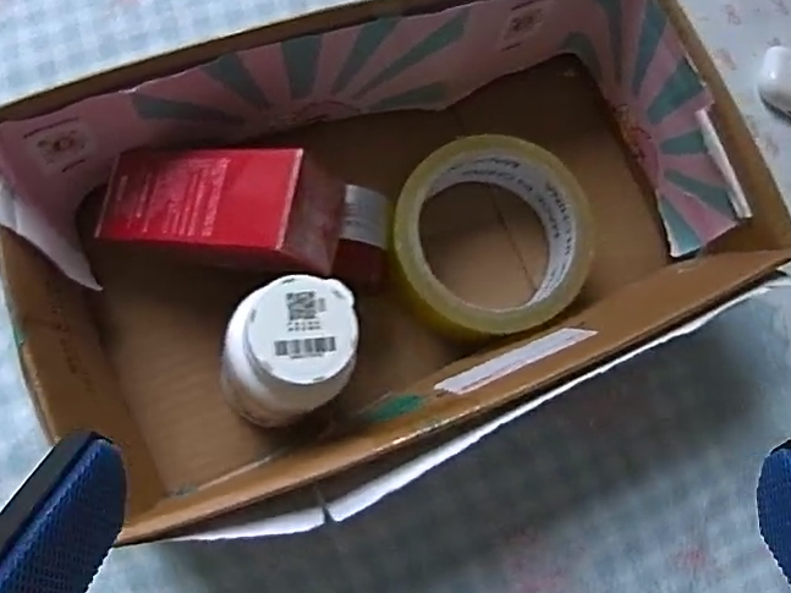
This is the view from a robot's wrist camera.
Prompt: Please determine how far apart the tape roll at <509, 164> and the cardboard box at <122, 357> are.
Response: 20.8 centimetres

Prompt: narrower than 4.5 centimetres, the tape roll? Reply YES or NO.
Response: NO

